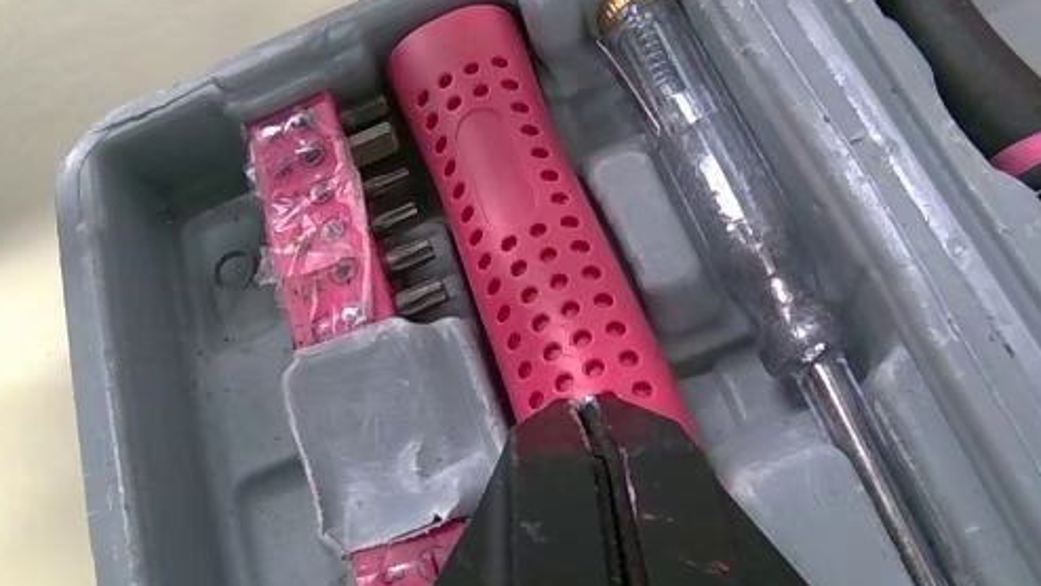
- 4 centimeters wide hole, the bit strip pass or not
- yes
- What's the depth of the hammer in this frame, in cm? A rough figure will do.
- 12 centimeters
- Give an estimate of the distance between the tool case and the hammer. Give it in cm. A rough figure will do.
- 7 centimeters
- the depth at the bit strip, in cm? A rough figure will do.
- 13 centimeters
